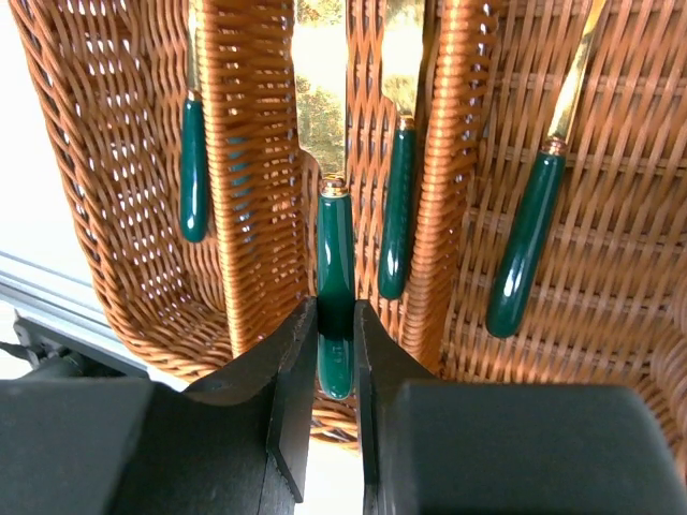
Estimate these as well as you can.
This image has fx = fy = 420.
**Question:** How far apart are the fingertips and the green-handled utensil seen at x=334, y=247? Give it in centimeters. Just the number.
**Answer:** 2.7

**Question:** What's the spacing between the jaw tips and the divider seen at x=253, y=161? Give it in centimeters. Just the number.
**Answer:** 7.7

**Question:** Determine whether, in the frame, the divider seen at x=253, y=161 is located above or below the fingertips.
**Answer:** above

